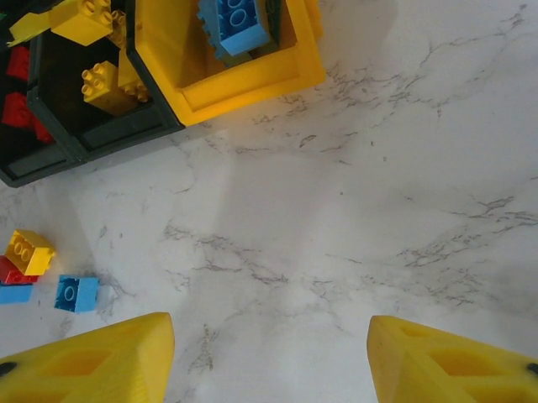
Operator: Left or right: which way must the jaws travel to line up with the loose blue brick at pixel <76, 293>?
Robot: Left, I think.
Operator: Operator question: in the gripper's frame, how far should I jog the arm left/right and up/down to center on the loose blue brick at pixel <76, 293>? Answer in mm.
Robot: In the gripper's frame, pointing the fingers straight at the loose blue brick at pixel <76, 293> calls for a shift of 181 mm to the left and 131 mm down.
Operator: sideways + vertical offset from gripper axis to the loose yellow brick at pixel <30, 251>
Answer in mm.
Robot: Move 254 mm to the left and 117 mm down.
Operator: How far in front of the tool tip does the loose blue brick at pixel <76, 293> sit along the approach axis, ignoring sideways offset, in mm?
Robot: Around 171 mm forward.
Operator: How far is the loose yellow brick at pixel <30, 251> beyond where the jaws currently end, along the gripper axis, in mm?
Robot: About 221 mm, forward only.
